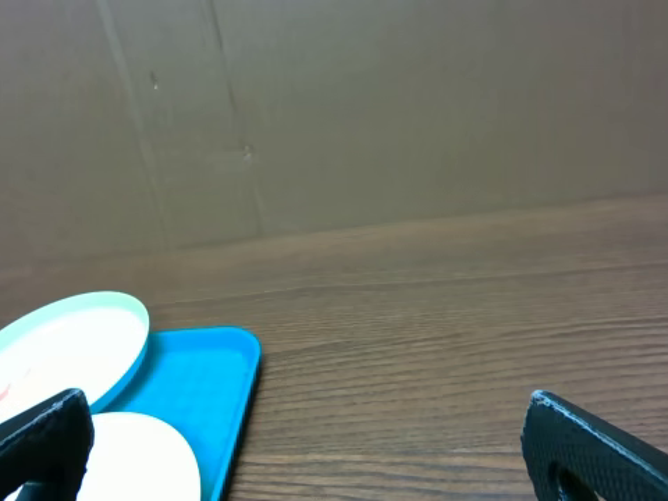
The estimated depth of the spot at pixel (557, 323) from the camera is 40 centimeters.
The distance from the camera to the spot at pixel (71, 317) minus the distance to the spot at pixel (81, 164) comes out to -15 centimeters.
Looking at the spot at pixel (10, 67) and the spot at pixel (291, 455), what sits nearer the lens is the spot at pixel (291, 455).
